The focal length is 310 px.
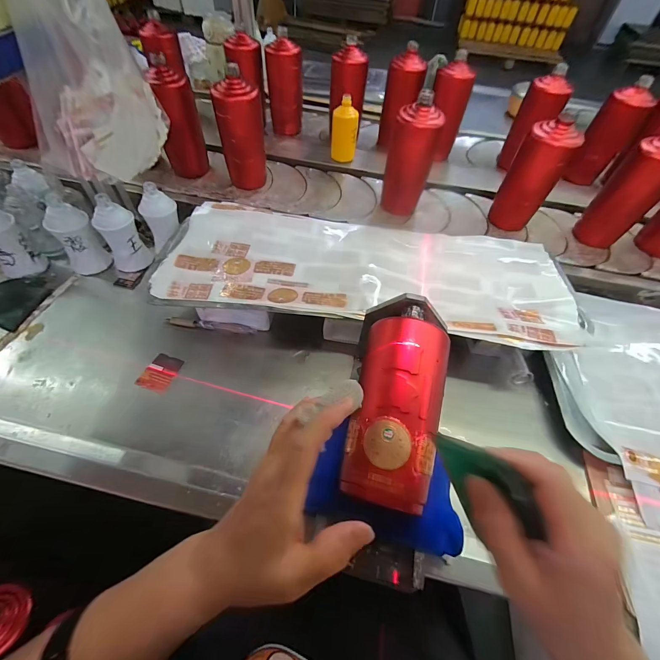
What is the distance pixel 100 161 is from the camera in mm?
403

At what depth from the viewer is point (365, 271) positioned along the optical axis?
1.551 ft

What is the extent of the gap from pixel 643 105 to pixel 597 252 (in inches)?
12.47

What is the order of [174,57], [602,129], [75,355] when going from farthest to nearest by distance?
[174,57]
[602,129]
[75,355]

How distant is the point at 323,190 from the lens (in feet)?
2.194

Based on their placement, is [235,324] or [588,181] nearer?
[235,324]

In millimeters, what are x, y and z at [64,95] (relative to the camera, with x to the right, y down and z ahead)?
(-305, -270, 359)

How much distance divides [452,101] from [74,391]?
84.5 centimetres

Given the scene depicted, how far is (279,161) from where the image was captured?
2.340 ft

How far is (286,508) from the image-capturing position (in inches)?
7.80

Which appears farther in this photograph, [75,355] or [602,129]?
[602,129]

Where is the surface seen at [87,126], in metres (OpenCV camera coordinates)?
(-0.295, -0.249, 0.381)

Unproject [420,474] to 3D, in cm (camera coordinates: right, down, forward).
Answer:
(7.4, 11.8, 25.7)

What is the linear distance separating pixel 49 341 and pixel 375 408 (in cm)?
46.5

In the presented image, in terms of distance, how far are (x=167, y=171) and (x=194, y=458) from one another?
2.058 ft

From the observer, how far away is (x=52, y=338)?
441 millimetres

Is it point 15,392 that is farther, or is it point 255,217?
point 255,217

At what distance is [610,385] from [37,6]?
0.781 m

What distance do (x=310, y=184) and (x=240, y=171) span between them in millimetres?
149

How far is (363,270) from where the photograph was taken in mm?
474

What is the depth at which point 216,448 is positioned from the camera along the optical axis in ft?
1.189

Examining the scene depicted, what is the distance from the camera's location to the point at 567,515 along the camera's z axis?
166 millimetres

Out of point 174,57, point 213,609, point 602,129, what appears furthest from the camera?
point 174,57
